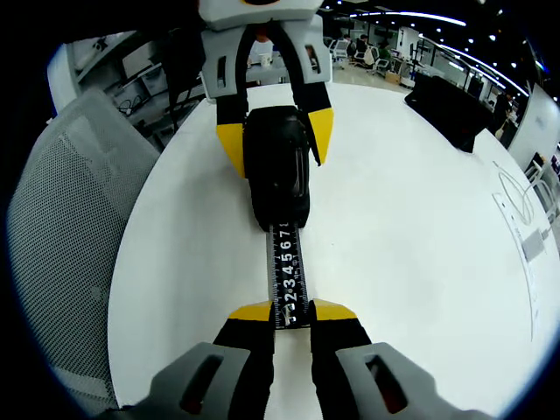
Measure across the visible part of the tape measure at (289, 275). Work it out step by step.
Physical span ≈ 2.4 cm
Edges: (270, 277), (304, 274)
Span in the image = √((304 − 270)² + (277 − 274)²) = 34 px
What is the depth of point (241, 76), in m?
0.111
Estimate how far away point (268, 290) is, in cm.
13.0
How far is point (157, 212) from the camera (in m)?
0.181
